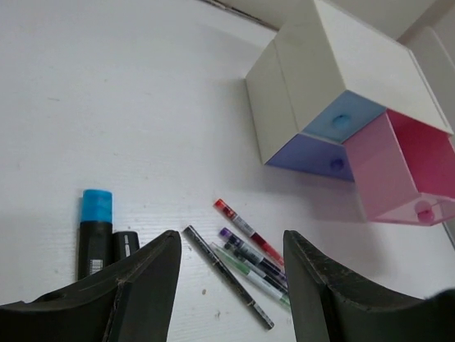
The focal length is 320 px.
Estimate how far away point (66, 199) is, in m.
0.295
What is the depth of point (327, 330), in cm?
7.3
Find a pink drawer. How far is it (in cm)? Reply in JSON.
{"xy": [411, 181], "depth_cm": 34.3}
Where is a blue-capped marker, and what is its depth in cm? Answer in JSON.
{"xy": [94, 256], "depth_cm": 27.4}
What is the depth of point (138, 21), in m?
0.450
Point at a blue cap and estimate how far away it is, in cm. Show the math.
Location: (96, 209)
Opposite edges: (82, 205), (111, 206)
Apparent size = √((111 − 82)² + (206 − 205)²) = 29 px
Actual size ≈ 2.5 cm
Depth = focal length × actual size ÷ apparent size = 320 × 2.5 ÷ 29 = 27.6 cm
